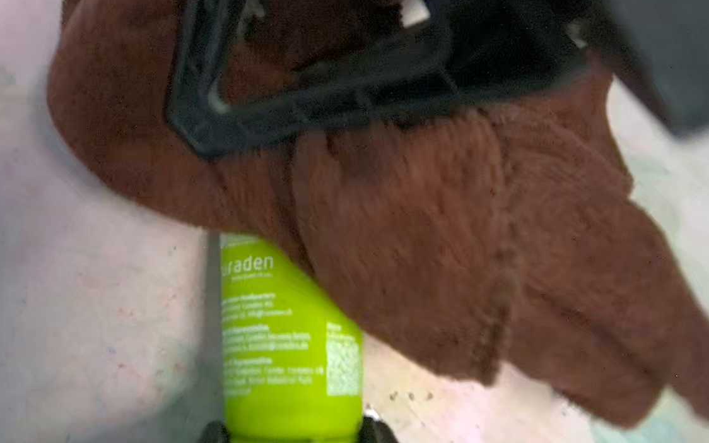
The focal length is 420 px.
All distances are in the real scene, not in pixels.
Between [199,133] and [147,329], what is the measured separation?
0.050 metres

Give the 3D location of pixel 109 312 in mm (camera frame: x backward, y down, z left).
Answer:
(-101, 21, 62)

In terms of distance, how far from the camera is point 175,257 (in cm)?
10.6

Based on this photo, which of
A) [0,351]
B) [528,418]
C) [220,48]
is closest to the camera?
[220,48]

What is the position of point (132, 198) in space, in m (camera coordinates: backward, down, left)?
(-0.100, -0.005, 0.056)

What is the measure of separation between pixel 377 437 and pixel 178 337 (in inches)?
2.02

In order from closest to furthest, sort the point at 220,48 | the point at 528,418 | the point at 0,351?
the point at 220,48
the point at 0,351
the point at 528,418

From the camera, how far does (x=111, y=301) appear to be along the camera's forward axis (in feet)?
0.334

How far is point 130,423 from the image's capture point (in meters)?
0.099

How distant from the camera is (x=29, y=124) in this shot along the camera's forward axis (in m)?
0.104

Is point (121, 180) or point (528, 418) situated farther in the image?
point (528, 418)

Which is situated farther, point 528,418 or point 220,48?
point 528,418

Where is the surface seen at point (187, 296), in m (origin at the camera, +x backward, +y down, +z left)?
(-0.105, 0.018, 0.043)

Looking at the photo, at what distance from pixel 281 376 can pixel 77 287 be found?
5.9 cm

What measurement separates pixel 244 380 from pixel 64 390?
0.049 metres

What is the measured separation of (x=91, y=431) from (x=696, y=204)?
18.4 cm

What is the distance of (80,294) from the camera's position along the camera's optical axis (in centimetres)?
10.1

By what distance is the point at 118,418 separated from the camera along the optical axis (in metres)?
0.098

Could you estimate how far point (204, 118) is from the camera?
82 millimetres

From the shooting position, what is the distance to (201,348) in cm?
10.4

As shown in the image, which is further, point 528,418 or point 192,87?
point 528,418

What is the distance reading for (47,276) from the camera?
100 millimetres
